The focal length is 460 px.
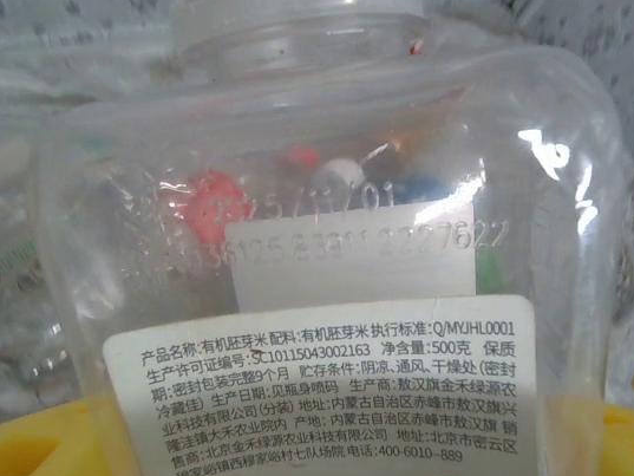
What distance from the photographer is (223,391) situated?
61mm

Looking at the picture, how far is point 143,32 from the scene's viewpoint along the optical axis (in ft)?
1.404

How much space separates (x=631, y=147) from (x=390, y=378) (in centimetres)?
71.8

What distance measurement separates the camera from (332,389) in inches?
2.39

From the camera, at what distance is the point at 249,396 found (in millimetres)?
61

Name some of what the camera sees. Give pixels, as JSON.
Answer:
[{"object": "clear jar", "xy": [317, 256]}]

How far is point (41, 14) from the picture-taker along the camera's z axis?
38.5 centimetres

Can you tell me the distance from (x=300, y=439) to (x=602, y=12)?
744mm

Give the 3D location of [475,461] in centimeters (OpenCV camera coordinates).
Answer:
(2.1, 2.9, 5.9)

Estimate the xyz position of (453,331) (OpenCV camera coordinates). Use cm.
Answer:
(1.8, 1.2, 5.8)

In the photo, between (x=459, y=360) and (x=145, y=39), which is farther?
(x=145, y=39)

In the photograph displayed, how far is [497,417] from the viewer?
0.058 metres

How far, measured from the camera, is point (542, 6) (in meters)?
0.670

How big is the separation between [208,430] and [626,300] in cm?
50.1

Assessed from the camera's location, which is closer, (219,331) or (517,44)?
(219,331)

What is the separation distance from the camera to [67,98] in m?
0.369
